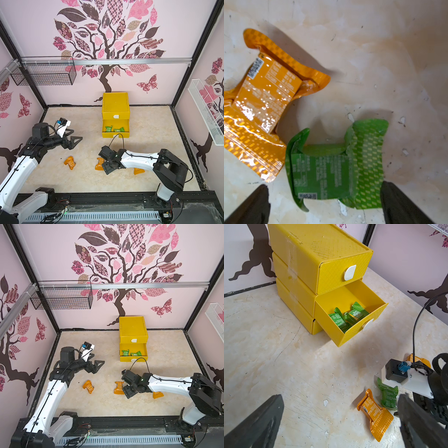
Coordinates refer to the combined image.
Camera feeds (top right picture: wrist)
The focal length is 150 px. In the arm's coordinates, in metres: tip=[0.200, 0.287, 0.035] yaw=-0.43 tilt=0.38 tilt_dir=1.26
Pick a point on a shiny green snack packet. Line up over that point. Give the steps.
Shiny green snack packet: pixel (336, 168)
Where the gripper would land: (326, 187)
Offset right in the picture ~ 0.006 m
Offset up in the picture ~ 0.013 m
Picture right, in the arm's axes = (cos(yaw), sin(yaw)) = (cos(-0.43), sin(-0.43)) = (0.909, -0.417)
Picture up, in the arm's axes = (-sin(yaw), cos(yaw)) = (0.417, 0.909)
Move = offset right * picture right + offset up * picture up = 0.006 * (0.909, -0.417) + 0.013 * (0.417, 0.909) = (0.011, 0.009) m
New position = tip + move = (0.200, 0.287) + (0.011, 0.009) = (0.211, 0.296) m
Length of the move = sqrt(0.011**2 + 0.009**2) = 0.014 m
Lined up to begin with (within 0.02 m)? 0.014 < 0.02, so yes
